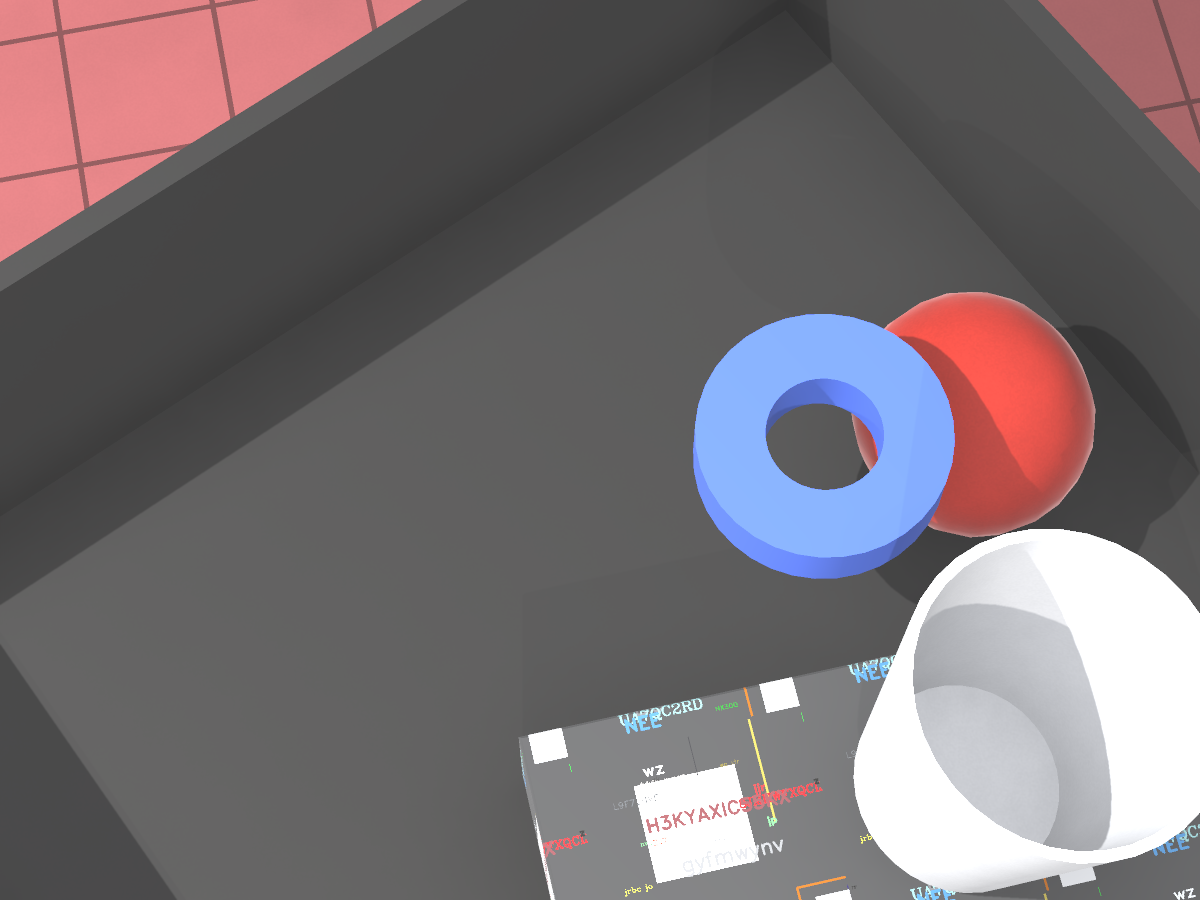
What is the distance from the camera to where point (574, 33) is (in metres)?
0.849

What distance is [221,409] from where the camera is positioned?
34.39 inches

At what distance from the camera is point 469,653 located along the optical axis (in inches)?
33.14

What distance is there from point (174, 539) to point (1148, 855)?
0.297 metres

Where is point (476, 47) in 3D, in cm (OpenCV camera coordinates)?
(-3.5, -11.4, 81.8)

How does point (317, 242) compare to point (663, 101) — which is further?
point (663, 101)

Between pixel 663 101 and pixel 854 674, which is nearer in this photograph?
pixel 854 674

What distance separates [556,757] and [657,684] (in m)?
0.058

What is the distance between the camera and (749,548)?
2.558ft

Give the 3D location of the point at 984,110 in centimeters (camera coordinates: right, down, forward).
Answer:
(11.2, -9.9, 84.4)

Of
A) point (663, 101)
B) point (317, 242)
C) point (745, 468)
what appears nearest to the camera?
point (745, 468)

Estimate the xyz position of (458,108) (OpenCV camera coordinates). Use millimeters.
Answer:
(-41, -99, 840)

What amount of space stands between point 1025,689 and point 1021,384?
8.5 cm

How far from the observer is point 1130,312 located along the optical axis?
83.9 centimetres

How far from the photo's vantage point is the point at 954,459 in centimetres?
80.1

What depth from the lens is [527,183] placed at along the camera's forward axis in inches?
35.58

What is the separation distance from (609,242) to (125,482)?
0.544 feet

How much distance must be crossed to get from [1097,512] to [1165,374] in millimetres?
47

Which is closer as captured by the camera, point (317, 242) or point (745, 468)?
point (745, 468)

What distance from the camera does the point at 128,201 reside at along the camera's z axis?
2.524 feet

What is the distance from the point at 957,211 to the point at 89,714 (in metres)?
0.306

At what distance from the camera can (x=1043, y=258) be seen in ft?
2.851

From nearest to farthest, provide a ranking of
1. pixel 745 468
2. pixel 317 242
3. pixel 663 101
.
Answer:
1. pixel 745 468
2. pixel 317 242
3. pixel 663 101
